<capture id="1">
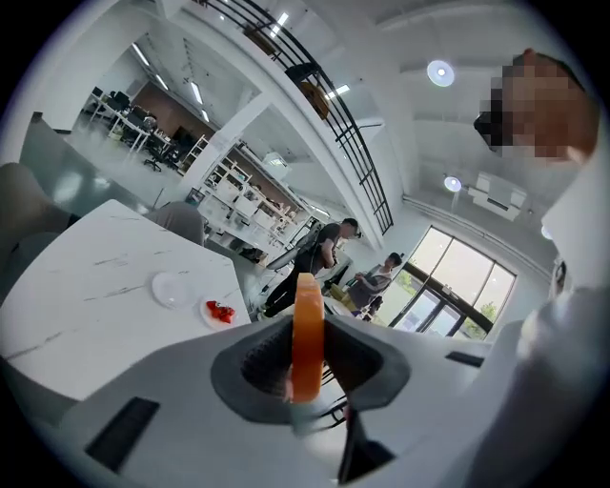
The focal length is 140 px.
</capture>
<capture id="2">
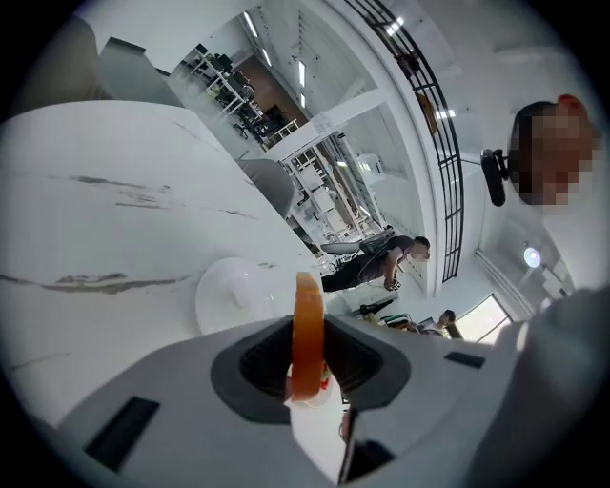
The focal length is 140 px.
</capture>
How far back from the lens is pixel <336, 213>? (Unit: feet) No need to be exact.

7ft.

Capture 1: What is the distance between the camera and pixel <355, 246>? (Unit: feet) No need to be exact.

17ft.

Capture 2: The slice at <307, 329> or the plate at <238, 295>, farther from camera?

The plate.

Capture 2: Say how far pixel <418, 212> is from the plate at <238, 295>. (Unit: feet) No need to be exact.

10ft.

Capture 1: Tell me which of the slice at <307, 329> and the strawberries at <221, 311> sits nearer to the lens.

The slice.

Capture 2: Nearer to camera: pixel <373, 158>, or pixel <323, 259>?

Pixel <373, 158>.

